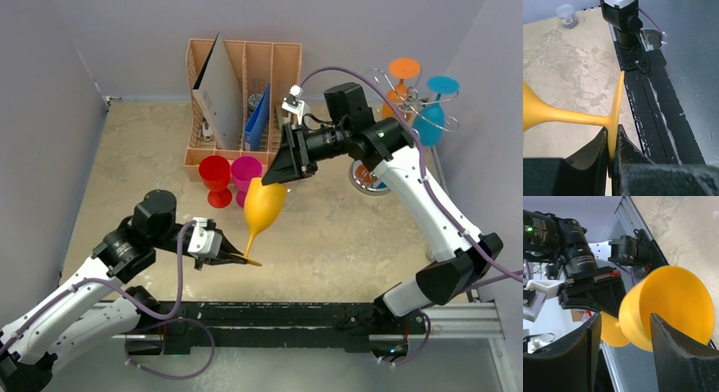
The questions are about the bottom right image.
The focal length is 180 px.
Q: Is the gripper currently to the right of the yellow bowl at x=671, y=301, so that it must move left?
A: no
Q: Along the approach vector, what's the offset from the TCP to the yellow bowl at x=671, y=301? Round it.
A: 0.03 metres
